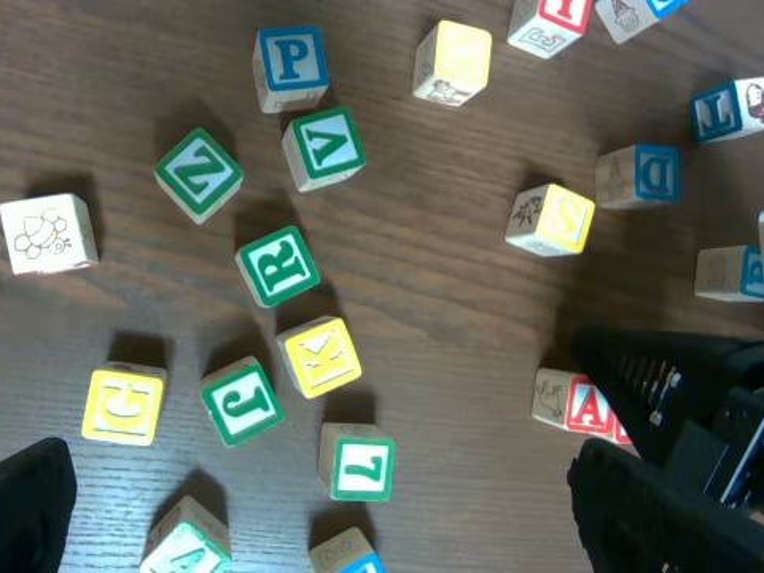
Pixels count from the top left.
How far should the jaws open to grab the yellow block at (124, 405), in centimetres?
3.2cm.

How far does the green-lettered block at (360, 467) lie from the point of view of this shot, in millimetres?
247mm.

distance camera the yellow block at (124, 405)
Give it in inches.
8.8in.

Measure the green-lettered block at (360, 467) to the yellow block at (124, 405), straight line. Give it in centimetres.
11.2cm.

